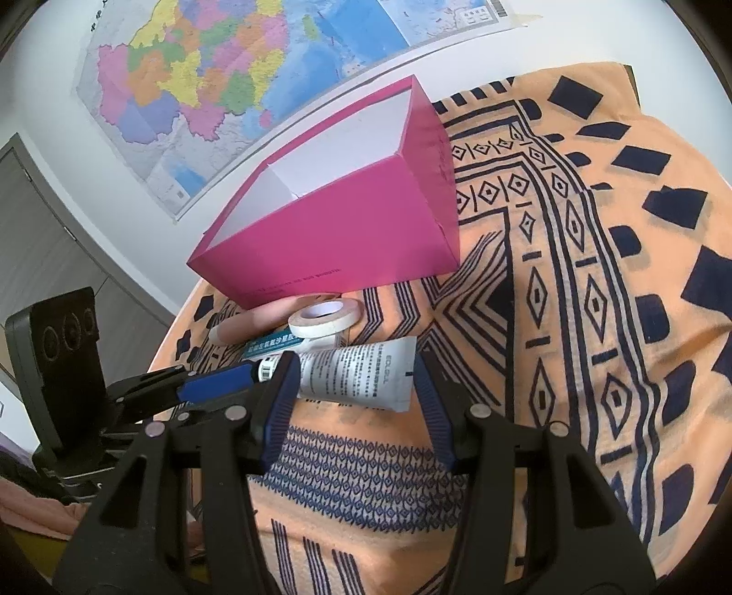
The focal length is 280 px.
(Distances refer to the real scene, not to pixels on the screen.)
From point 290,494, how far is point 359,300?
17.0 cm

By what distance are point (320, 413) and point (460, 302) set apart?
12.7cm

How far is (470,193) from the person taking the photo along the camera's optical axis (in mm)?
258

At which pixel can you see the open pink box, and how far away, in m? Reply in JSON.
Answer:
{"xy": [339, 238], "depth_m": 0.209}

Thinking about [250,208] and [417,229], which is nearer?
[417,229]

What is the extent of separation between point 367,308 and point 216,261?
16.8 centimetres

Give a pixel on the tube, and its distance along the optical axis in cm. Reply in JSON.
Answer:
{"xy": [357, 373], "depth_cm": 12.3}

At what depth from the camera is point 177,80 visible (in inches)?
14.04

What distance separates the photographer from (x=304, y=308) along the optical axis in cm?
24.1

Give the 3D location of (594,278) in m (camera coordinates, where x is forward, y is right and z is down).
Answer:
(0.131, 0.152, -0.007)

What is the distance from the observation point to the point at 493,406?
0.13 m

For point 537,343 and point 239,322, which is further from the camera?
point 239,322

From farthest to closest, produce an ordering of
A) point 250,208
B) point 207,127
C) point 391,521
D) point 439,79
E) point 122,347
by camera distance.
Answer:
1. point 122,347
2. point 207,127
3. point 250,208
4. point 439,79
5. point 391,521

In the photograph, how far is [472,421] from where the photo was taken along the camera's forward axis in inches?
2.79

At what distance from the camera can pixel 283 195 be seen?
0.46m

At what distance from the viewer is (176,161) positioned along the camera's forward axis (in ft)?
1.75

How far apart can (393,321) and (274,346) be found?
110mm

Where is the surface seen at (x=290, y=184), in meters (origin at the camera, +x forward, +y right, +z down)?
(0.464, -0.114, -0.183)

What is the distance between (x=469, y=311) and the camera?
178 millimetres
